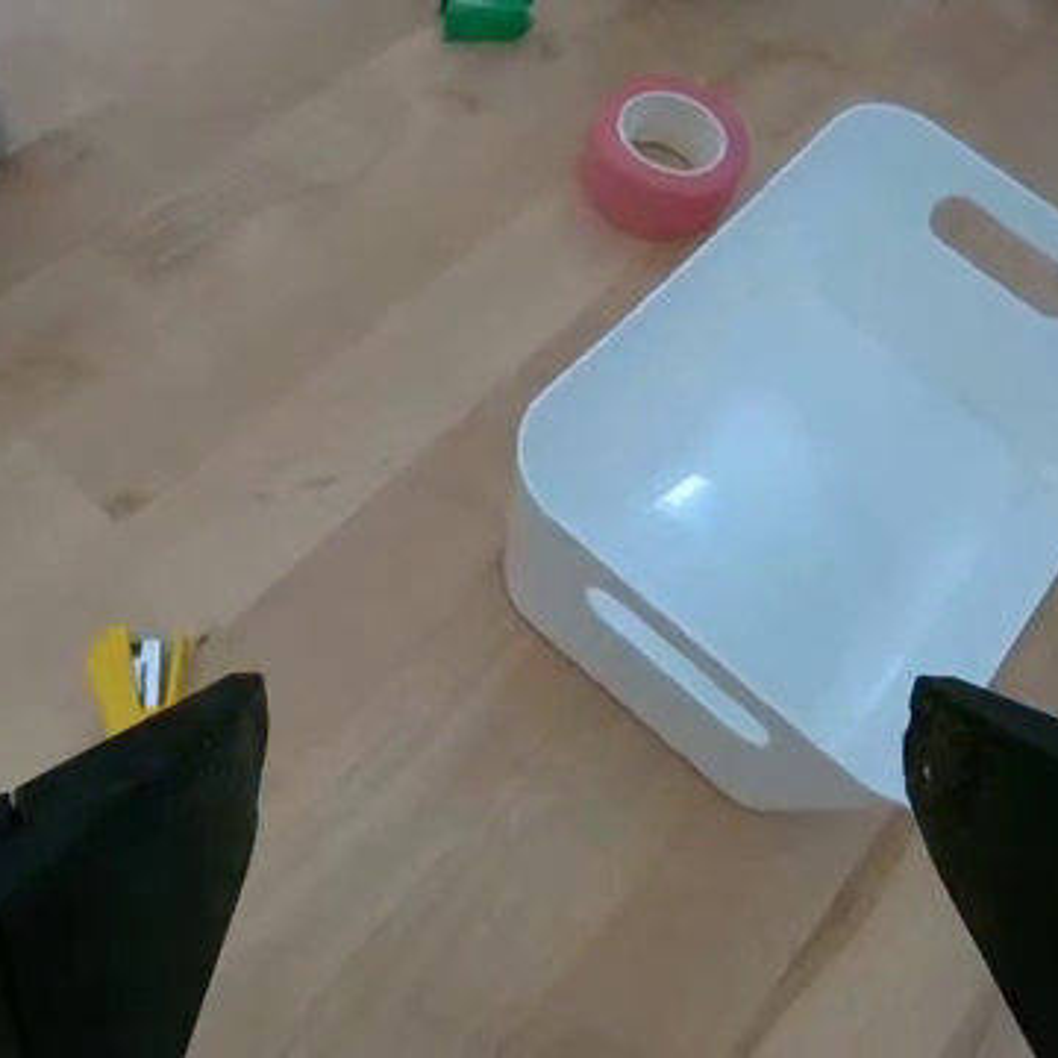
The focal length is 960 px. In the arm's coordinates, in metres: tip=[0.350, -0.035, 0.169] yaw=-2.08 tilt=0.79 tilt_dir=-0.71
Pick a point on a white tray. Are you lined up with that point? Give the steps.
White tray: at (830, 451)
Going straight down, the gripper lands at: (403, 857)
Offset right in the picture ≈ 0.147 m
Offset up in the picture ≈ 0.141 m
Picture right, in the arm's axes = (cos(yaw), sin(yaw)) = (cos(-2.08), sin(-2.08)) = (-0.487, -0.873)
Picture up, in the arm's axes = (-sin(yaw), cos(yaw)) = (0.873, -0.487)
Move = offset right × picture right + offset up × picture up = 0.147 × (-0.487, -0.873) + 0.141 × (0.873, -0.487) = (0.052, -0.197) m
Target = tip + move = (0.350, -0.035) + (0.052, -0.197) = (0.402, -0.232) m
Distance to move = √(0.052² + (-0.197)²) = 0.204 m
Lined up (within 0.02 m)? 0.204 ≥ 0.02, so no
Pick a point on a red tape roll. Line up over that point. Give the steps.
Red tape roll: at (662, 195)
Going straight down, the gripper lands at: (403, 857)
Offset right in the picture ≈ 0.085 m
Offset up in the picture ≈ 0.233 m
Picture right, in the arm's axes = (cos(yaw), sin(yaw)) = (cos(-2.08), sin(-2.08)) = (-0.487, -0.873)
Picture up, in the arm's axes = (-sin(yaw), cos(yaw)) = (0.873, -0.487)
Move = offset right × picture right + offset up × picture up = 0.085 × (-0.487, -0.873) + 0.233 × (0.873, -0.487) = (0.162, -0.188) m
Target = tip + move = (0.350, -0.035) + (0.162, -0.188) = (0.512, -0.223) m
Distance to move = √(0.162² + (-0.188)²) = 0.248 m
Already lined up (within 0.02 m)? 0.248 ≥ 0.02, so no
